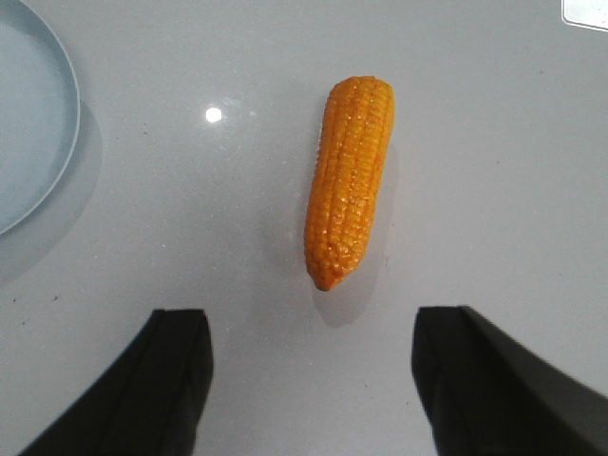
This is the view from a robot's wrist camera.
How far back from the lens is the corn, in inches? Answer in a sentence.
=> The distance between the lens and the corn is 10.5 in.
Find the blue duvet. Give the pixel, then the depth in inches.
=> This image doesn't seem to have a blue duvet in it.
